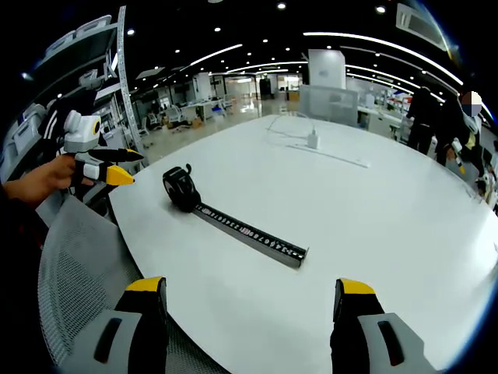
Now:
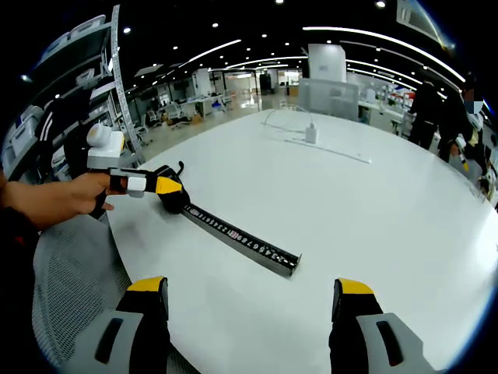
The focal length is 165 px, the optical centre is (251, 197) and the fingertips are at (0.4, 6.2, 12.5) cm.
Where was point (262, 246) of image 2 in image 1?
[273, 241]
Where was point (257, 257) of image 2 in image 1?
[268, 251]
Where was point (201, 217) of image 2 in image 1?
[213, 216]
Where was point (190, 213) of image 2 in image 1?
[202, 212]
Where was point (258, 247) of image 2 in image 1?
[269, 242]
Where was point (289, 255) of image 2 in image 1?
[297, 248]
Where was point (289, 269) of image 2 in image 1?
[298, 260]
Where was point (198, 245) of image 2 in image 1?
[211, 242]
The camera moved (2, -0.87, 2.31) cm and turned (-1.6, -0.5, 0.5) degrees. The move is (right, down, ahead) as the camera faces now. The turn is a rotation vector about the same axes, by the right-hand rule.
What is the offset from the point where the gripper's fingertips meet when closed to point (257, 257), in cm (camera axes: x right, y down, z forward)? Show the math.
Same point in image 1: (268, 251)
Lens distortion: small
Corrected for the turn = (268, 251) rotated by (1.6, 0.5, -0.5) degrees = (270, 246)
Disparity in x = 270 − 257 = 13 px
Pixels from centre = 270 − 251 = 19 px
Depth = (focal length × move right − pixels from centre × move ahead) ÷ disparity = (165 × 2 − 19 × 2.31) ÷ 13 = (330 − 43.89) ÷ 13 = 286.11 ÷ 13 = 22.0 cm
Right of the camera ≈ 0.8 cm
Down from the camera ≈ 8.3 cm
From the fingertips = (right, down, depth) − fingertips = (0.8, 8.3, 22.0) − (0.4, 6.2, 12.5) = (0.4, 2.1, 9.5) cm
Would the fingertips close on that exact spot? no
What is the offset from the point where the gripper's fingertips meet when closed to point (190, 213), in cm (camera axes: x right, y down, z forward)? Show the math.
Same point in image 1: (202, 212)
Lens distortion: too large to triangulate
Depth by eye ≈ 29.3 cm
Right of the camera ≈ -11.5 cm
Down from the camera ≈ 3.0 cm
From the fingertips = (right, down, depth) − fingertips = (-11.5, 3.0, 29.3) − (0.4, 6.2, 12.5) = (-11.9, -3.2, 16.8) cm
Would the fingertips close on that exact spot? no
